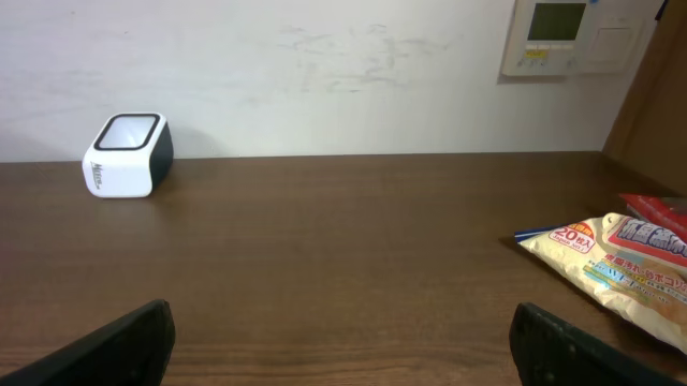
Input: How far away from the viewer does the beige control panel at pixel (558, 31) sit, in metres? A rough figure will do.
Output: Roughly 0.56m.
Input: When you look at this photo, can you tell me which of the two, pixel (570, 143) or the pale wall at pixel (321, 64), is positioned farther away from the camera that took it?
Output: It would be pixel (570, 143).
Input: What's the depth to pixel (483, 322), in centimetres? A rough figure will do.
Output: 31cm, roughly.
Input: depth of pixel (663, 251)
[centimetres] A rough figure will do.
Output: It's roughly 30cm from the lens.
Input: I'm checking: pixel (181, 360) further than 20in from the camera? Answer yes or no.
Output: no
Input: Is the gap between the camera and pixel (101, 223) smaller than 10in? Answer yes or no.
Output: no
